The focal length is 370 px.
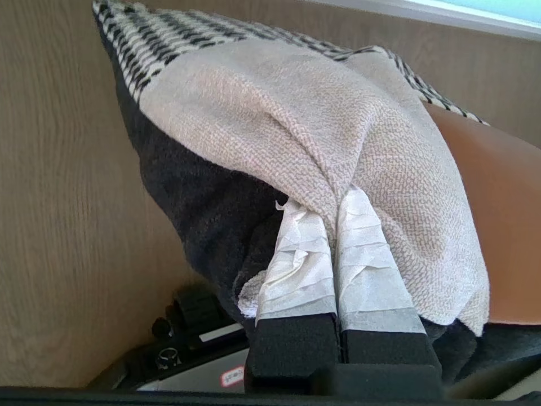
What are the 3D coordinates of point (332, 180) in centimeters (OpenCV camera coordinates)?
(1.8, -0.7, 10.7)

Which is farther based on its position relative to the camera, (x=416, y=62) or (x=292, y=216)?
(x=416, y=62)

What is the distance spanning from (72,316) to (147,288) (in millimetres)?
116

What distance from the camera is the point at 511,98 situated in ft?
3.268

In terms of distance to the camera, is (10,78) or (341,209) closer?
(341,209)

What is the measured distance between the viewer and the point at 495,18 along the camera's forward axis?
0.851 metres

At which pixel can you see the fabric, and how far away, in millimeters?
[295,113], 118 millimeters

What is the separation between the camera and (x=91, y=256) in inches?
23.05

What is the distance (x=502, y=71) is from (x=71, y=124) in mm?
1032

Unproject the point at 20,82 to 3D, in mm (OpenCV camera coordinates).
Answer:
(-337, -163, 513)

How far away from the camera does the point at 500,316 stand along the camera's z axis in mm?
181

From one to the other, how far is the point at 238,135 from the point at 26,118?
522mm

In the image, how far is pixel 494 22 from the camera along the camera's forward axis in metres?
0.877

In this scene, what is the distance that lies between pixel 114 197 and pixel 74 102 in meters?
0.148

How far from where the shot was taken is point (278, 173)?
0.360 ft

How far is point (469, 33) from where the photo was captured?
89.3cm

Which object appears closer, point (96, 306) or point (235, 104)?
point (235, 104)

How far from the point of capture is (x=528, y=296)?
7.14 inches
